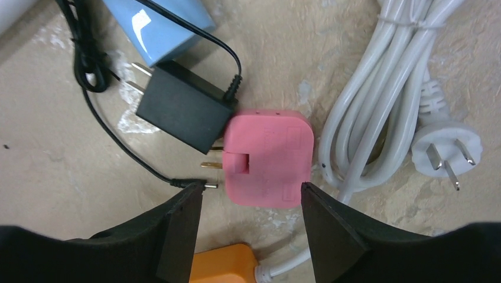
Prompt: Does the pink plug stretch wider than 13 centimeters?
Response: No

Prompt: What is the distance between the black adapter @ (186,106) and the pink plug @ (268,135), measured point to point? Tell me briefly.
Response: Roughly 5.1 centimeters.

